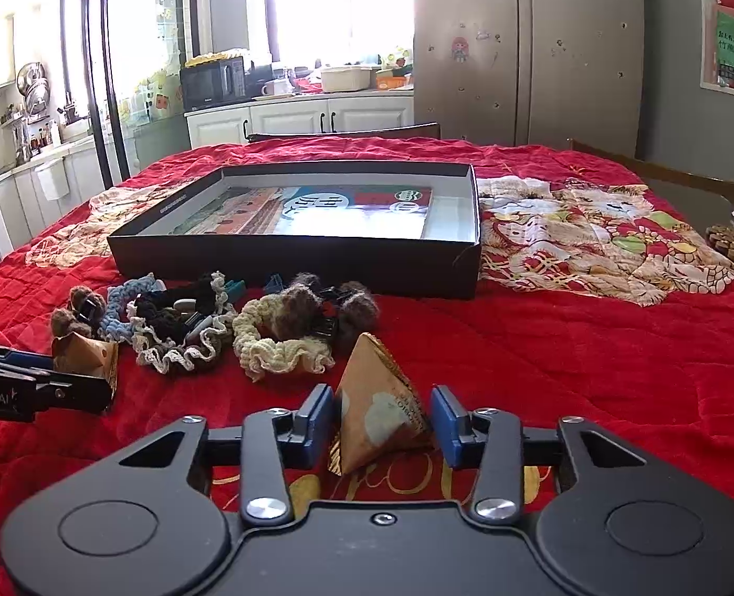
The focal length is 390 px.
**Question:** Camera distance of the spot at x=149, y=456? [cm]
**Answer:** 7.1 cm.

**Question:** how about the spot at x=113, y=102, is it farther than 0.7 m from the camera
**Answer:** Yes.

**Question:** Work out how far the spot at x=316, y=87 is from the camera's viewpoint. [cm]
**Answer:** 189.3 cm.

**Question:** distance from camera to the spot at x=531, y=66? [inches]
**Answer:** 46.0 in.

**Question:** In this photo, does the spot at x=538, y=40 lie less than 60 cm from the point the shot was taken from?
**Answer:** No.

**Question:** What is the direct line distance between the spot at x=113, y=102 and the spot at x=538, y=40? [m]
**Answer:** 1.960 m.

